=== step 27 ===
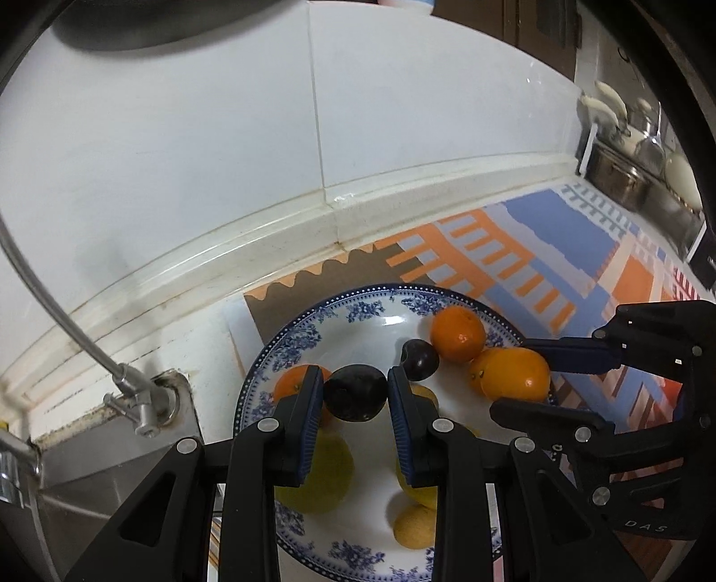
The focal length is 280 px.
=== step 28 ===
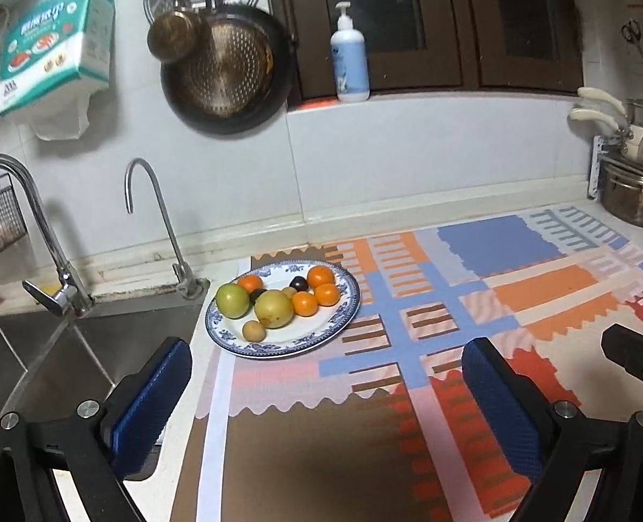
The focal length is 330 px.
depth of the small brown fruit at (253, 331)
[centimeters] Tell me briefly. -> It's 39.3 centimetres away.
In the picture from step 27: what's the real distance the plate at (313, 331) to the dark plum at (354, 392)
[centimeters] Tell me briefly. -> Around 9.7 centimetres.
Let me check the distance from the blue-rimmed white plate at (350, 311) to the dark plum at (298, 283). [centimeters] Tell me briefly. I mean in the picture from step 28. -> Close to 9.7 centimetres.
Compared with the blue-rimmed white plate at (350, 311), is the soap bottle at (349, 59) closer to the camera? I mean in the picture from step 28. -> Nope
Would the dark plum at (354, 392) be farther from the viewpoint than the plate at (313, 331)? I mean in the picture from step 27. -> Nope
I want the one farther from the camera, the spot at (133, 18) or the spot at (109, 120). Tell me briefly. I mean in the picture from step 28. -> My answer is the spot at (109, 120).
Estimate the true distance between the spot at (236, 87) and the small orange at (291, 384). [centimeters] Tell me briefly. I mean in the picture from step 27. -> Approximately 20.9 centimetres.
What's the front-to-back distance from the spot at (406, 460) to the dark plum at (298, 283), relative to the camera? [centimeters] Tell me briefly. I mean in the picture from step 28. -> Something like 23.0 centimetres.
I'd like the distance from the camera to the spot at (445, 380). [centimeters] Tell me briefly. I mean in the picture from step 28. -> I'd estimate 30.6 centimetres.
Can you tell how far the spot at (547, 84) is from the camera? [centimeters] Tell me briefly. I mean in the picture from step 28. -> I'd estimate 56.0 centimetres.
